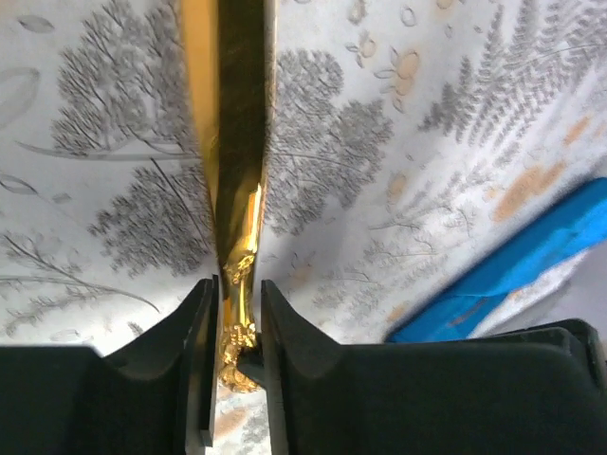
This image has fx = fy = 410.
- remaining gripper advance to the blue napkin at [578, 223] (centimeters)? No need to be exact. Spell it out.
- fourteen centimetres
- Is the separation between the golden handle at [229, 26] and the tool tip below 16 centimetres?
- yes
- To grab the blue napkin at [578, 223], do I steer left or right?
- right
